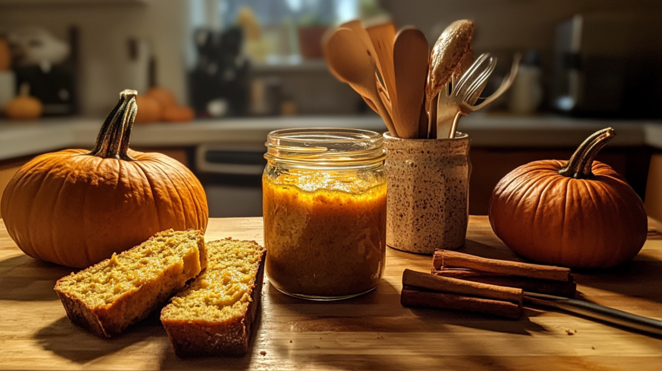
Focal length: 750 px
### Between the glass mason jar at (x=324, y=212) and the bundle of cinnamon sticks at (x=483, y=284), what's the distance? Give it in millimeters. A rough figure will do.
120 millimeters

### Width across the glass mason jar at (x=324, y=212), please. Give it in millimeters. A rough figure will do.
86 millimeters

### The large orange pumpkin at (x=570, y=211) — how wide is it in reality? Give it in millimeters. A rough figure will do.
121 millimeters

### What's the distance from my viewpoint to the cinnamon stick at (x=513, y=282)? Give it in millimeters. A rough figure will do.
538 millimeters

